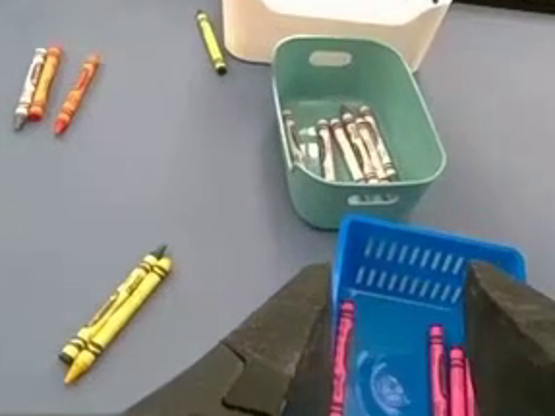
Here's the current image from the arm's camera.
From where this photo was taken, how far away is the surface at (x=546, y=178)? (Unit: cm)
49.7
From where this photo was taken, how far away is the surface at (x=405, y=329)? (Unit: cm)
38.8
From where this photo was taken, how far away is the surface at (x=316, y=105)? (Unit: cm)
51.5
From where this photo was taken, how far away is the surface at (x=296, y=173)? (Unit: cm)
40.2
